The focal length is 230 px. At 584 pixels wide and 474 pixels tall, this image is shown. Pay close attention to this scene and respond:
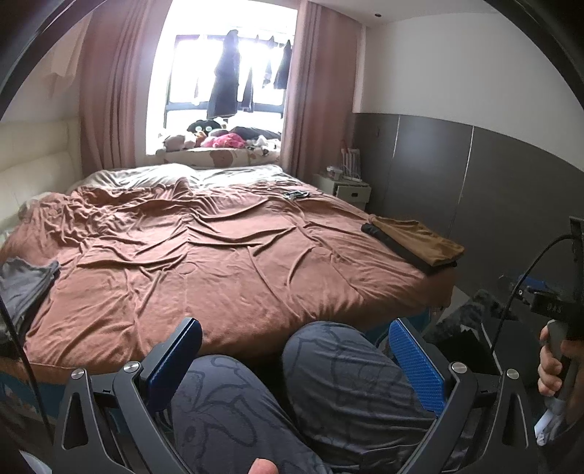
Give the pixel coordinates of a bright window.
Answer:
[208,67]

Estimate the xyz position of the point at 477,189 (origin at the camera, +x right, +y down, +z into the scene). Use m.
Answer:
(1.185, -0.413, 1.034)

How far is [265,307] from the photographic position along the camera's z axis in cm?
41.1

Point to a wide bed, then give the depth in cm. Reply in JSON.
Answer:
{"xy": [227, 255], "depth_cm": 57.7}

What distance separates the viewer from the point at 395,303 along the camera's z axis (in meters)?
0.491

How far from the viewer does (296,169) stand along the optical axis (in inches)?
75.44

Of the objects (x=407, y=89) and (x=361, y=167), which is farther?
(x=361, y=167)

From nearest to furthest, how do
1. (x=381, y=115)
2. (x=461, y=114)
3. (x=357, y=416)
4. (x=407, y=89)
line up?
(x=357, y=416), (x=461, y=114), (x=407, y=89), (x=381, y=115)

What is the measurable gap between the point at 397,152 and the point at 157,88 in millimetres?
2087

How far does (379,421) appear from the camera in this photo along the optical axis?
0.200m

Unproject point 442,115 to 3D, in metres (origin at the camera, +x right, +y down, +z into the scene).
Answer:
(1.072, -0.994, 1.111)

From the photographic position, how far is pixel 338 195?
180.1 centimetres

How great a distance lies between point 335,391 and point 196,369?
0.180m

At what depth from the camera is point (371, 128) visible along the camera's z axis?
1770 mm

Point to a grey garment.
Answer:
(26, 284)

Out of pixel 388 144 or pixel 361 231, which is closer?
pixel 361 231

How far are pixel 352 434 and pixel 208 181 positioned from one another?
4.579ft

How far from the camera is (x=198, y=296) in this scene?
0.420 meters

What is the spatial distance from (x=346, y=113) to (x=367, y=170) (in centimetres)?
61.4

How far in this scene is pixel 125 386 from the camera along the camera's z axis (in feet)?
0.184
